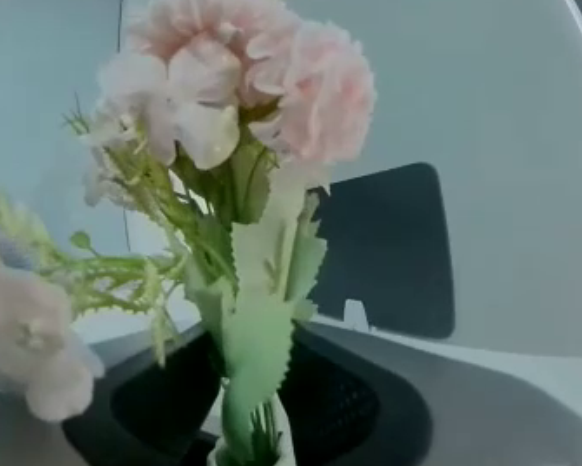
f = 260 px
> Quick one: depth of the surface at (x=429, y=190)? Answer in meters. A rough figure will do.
Close to 0.31 meters.
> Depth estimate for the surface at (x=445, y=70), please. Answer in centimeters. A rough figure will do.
38 centimeters, roughly.
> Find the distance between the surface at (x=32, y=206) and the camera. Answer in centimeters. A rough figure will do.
72 centimeters or so.
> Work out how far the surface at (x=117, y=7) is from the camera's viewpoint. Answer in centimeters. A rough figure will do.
I'd say 85 centimeters.
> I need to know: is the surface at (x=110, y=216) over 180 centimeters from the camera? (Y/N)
N
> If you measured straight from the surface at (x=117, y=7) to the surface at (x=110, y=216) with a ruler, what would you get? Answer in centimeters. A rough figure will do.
Around 108 centimeters.
